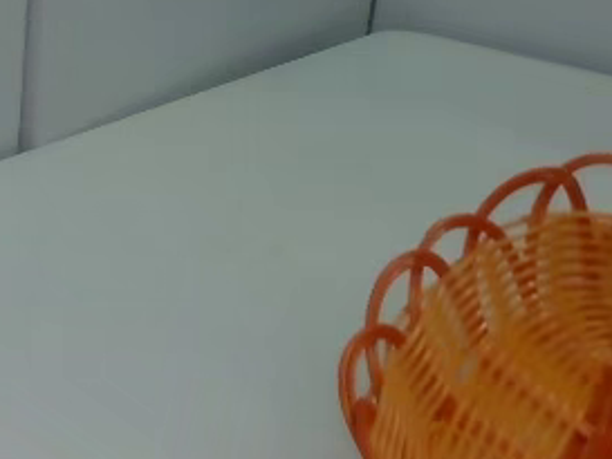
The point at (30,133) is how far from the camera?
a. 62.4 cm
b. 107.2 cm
a. 62.4 cm
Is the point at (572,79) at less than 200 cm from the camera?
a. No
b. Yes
b. Yes
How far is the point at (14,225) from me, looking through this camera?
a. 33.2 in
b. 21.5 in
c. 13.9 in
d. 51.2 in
b. 21.5 in
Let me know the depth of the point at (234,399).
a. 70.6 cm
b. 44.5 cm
b. 44.5 cm
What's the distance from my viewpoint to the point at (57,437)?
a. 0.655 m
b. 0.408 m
b. 0.408 m
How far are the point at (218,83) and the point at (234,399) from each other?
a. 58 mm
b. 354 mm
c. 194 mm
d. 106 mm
b. 354 mm
